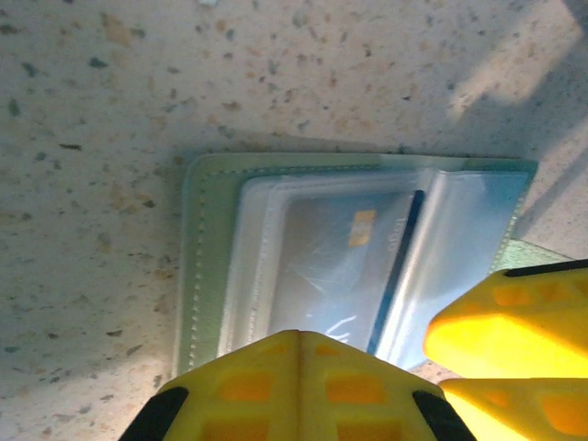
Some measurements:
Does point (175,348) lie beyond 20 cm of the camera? No.
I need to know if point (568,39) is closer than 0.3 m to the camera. Yes.
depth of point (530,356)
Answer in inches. 4.3 in.
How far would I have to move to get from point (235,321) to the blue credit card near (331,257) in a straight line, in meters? 0.034 m.
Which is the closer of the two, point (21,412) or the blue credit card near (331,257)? Point (21,412).
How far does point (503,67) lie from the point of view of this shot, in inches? 4.9 in.
